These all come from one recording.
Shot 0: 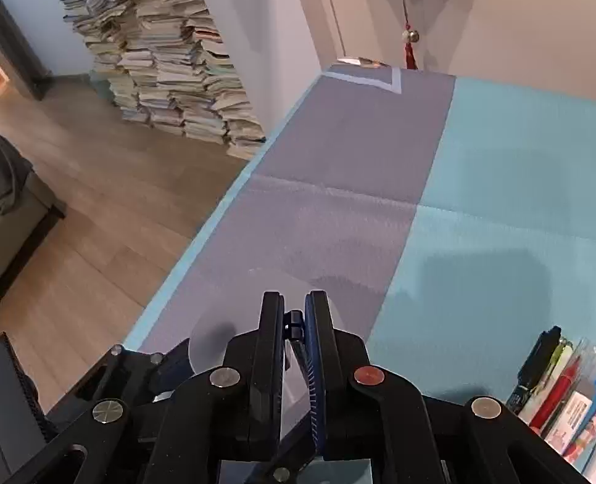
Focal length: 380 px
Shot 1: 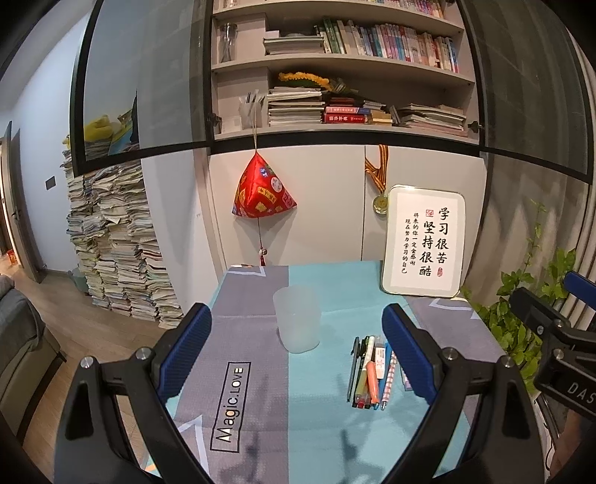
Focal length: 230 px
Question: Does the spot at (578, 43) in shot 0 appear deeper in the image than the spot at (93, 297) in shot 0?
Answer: Nope.

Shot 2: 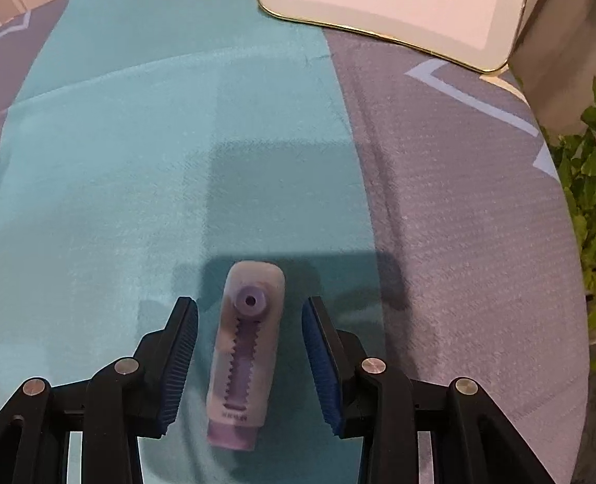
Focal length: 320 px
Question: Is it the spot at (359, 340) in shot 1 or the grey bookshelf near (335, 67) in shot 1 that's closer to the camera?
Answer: The spot at (359, 340) in shot 1.

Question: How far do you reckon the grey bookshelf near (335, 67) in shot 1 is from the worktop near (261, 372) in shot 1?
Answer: About 952 mm.

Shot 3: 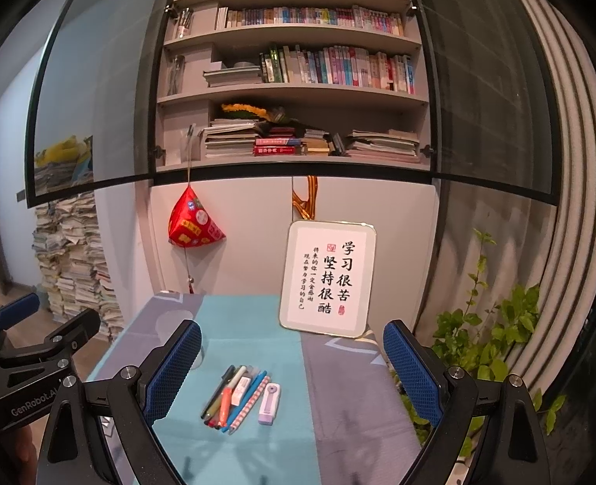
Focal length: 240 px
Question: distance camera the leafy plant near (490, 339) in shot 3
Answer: About 472 mm.

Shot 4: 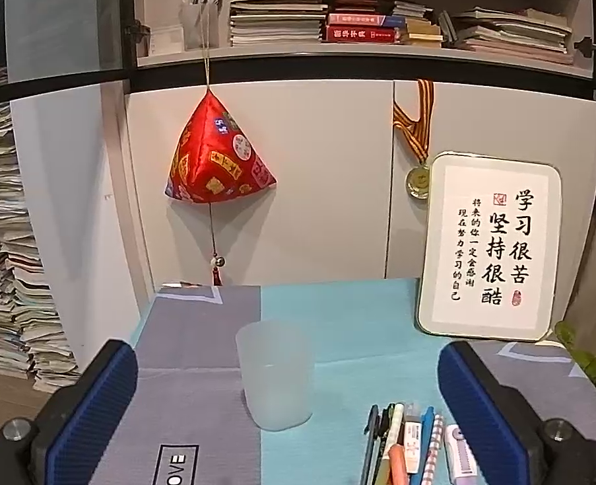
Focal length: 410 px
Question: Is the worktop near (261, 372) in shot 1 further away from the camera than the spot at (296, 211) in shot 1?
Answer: Nope.

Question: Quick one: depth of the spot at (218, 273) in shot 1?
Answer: About 826 mm.

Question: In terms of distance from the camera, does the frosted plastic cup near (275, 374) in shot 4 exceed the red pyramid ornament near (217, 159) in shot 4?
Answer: Nope.

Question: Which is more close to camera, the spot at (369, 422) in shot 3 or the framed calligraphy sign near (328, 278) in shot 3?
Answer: The spot at (369, 422) in shot 3.

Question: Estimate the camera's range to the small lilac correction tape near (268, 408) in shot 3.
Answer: About 291 mm.

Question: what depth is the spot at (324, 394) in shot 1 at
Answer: About 274 mm.

